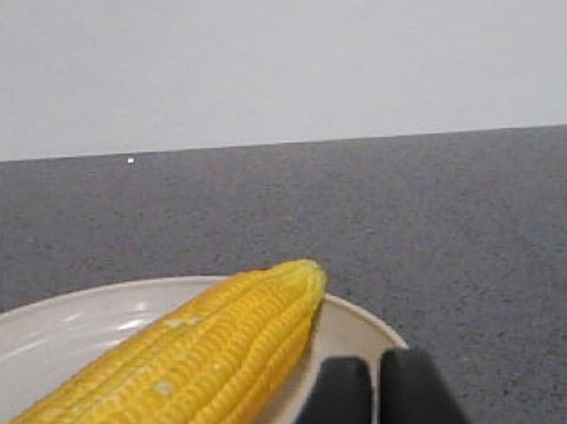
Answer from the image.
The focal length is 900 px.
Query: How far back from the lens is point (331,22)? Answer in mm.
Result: 638
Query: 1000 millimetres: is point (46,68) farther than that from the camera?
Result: no
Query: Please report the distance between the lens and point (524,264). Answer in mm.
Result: 430
